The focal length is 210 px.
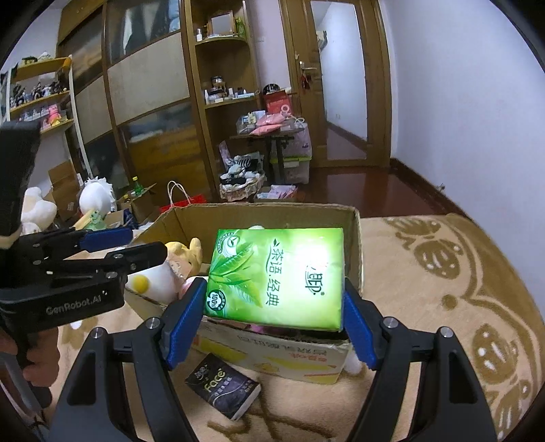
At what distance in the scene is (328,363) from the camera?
0.371 feet

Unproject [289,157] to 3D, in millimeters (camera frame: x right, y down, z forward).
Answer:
(125, -470, 1393)

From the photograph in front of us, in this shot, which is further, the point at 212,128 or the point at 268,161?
the point at 268,161

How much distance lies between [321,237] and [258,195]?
3.798 ft

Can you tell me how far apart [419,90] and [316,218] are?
1685 mm

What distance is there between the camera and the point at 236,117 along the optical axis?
128.0 cm

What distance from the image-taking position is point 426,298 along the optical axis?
0.649 feet

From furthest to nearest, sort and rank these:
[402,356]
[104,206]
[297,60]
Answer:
[297,60]
[104,206]
[402,356]

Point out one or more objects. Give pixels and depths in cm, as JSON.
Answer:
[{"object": "beige floral carpet", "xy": [443, 272], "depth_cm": 22.3}, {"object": "wooden door", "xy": [344, 85], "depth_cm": 145.4}]

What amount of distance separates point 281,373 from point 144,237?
0.712 ft

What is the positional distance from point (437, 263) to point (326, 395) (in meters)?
0.243

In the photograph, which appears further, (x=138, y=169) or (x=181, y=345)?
(x=138, y=169)

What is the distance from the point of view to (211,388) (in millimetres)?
146

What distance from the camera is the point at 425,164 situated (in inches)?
49.44

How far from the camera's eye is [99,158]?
1.304 metres

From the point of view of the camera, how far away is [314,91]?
1471 millimetres

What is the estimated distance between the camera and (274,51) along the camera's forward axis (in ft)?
4.189

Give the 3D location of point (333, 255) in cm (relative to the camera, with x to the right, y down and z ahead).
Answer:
(3.0, 1.4, 9.8)
